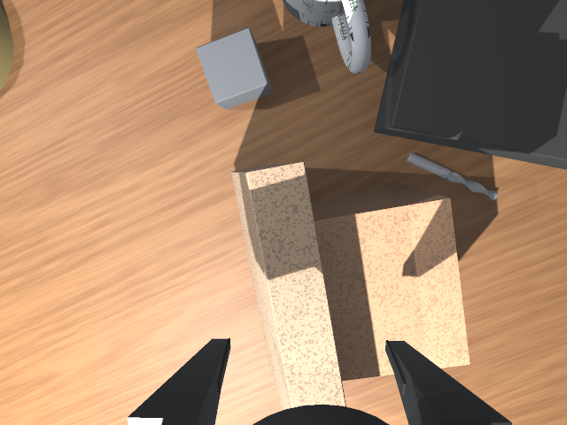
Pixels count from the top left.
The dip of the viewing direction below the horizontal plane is 80°.
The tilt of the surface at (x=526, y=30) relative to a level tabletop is 0°.
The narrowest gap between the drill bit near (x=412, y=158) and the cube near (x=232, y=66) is 4.0 inches.
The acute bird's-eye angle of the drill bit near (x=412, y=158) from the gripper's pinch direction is 24°.
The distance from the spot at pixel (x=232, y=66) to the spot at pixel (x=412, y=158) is 5.2 inches.
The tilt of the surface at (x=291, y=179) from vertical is 76°.
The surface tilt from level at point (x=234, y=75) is 0°.
